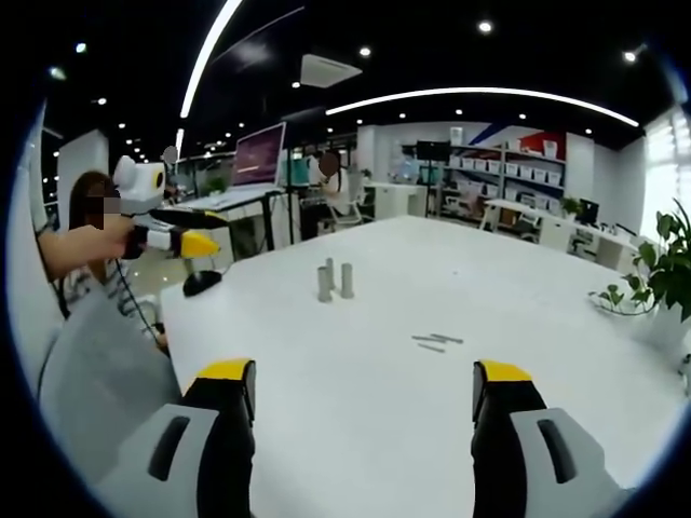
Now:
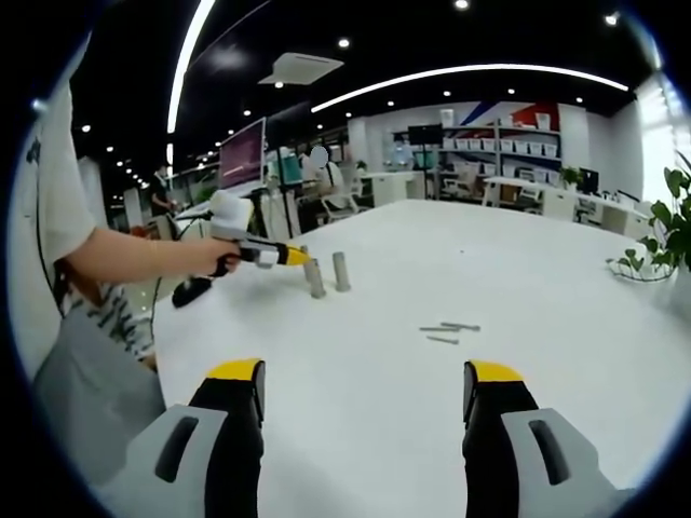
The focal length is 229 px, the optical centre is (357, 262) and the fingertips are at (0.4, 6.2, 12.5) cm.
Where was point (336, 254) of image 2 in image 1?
[345, 264]
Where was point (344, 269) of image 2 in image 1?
[350, 278]
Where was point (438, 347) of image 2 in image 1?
[427, 354]
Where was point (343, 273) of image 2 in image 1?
[349, 282]
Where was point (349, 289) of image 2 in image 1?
[352, 297]
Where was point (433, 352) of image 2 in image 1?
[423, 357]
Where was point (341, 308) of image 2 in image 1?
[344, 313]
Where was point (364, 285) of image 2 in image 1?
[366, 294]
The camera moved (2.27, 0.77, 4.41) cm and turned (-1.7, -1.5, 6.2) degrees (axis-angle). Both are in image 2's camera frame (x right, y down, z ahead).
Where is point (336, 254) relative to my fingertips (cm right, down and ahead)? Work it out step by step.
Same point in image 1: (345, 264)
Lens distortion: small
Corrected for the turn = (345, 264) rotated by (1.7, 1.5, -6.2) degrees = (351, 258)
Shift in x = 351 - 336 = 15 px
Pixels from centre = 351 - 357 = -6 px
Depth = (focal length * move right - pixels from centre * move ahead) / shift = (229 * 2.27 - (-6) * 4.41) / 15 = (519.83 - (-26.46)) / 15 = 546.29 / 15 = 36.4 cm
Right of the camera = (x - centre x) * depth / focal length = (336 - 357) * 36.4 / 229 = -3.3 cm
Down from the camera = (y - centre y) * depth / focal length = (254 - 262) * 36.4 / 229 = -1.3 cm
Offset = (right, down, depth) - fingertips = (-3.3, -1.3, 36.4) - (0.4, 6.2, 12.5) = (-3.7, -7.5, 23.9) cm
Between the fingers? no
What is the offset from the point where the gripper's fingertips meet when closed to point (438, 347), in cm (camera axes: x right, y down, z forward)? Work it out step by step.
Same point in image 1: (427, 354)
Lens distortion: small
Corrected for the turn = (427, 354) rotated by (1.7, 1.5, -6.2) degrees = (442, 339)
Shift in y = 339 - 347 = -8 px, too small to triangulate
Depth by eye ~ 24.0 cm
Right of the camera ~ 9.3 cm
Down from the camera ~ 9.8 cm
Offset = (right, down, depth) - fingertips = (9.3, 9.8, 24.0) - (0.4, 6.2, 12.5) = (8.9, 3.6, 11.5) cm
Between the fingers? no
